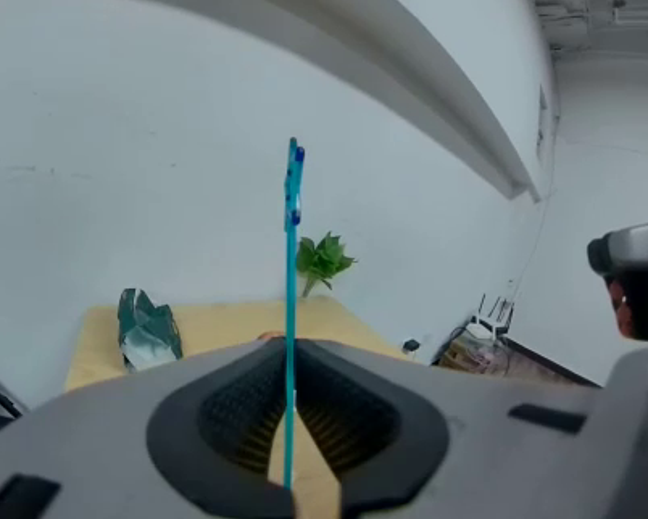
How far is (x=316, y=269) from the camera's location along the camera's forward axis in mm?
631

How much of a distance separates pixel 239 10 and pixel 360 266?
766 millimetres

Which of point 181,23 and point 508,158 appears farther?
point 508,158

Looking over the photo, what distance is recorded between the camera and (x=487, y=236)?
1.546 m

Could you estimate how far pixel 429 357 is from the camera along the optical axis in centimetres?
163.0

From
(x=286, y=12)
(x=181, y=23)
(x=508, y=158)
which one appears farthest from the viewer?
(x=508, y=158)

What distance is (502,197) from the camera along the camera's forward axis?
60.88 inches

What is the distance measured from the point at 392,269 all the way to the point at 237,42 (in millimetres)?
858

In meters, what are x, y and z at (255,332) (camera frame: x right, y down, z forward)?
(-0.138, 0.154, 0.487)

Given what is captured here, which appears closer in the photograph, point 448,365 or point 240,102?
point 240,102

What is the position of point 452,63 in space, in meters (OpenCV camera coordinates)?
(0.390, -0.537, 0.532)

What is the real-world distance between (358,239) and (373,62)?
0.525 meters

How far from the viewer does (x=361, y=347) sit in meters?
0.535

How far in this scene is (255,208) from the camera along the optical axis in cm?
51.6

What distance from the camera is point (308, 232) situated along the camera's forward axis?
2.064ft

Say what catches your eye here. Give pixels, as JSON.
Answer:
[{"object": "star stick", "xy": [290, 290]}]

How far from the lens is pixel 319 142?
1.795ft

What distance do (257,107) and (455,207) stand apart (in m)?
1.016
